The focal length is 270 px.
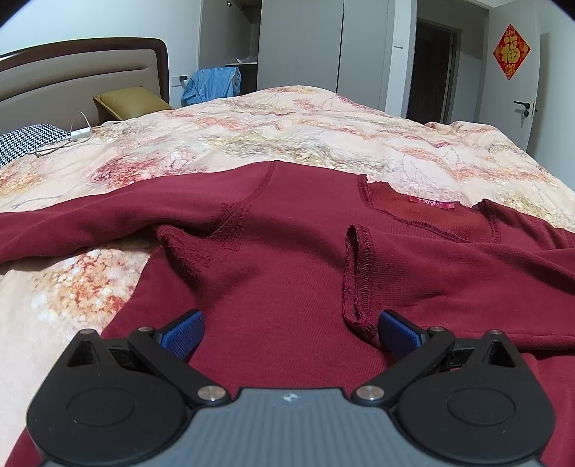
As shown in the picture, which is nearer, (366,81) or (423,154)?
(423,154)

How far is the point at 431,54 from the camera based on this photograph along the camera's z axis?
3.01 meters

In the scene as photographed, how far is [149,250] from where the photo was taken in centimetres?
17.8

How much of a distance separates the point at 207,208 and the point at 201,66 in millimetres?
2793

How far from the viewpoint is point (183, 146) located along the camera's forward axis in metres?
0.44

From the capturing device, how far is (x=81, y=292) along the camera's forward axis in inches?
5.21

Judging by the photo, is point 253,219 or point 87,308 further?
point 253,219

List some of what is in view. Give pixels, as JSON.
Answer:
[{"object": "floral quilt", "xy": [324, 142]}, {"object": "door", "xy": [513, 77]}]

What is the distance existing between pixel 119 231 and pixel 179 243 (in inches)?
2.33

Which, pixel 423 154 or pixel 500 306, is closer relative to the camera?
pixel 500 306

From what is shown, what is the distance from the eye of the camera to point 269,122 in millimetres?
675

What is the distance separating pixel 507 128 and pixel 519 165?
1703mm

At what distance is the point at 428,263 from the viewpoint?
0.17 metres

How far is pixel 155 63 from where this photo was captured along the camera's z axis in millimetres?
1495

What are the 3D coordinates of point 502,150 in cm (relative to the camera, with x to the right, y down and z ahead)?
(78.6, -32.3, 73.3)

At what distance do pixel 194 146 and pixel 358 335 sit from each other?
41.9 cm

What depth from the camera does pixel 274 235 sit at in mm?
194

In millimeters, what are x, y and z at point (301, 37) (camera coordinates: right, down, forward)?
(127, -1971, 2198)
